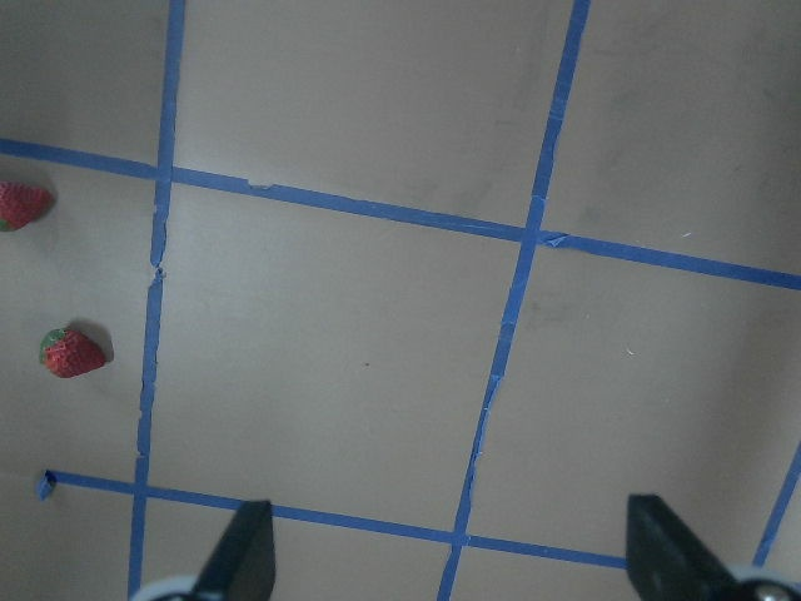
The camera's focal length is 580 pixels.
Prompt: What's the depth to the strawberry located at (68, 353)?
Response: Close to 37.9 cm.

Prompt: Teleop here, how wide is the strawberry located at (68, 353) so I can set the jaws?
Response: The strawberry located at (68, 353): about 3.5 cm.

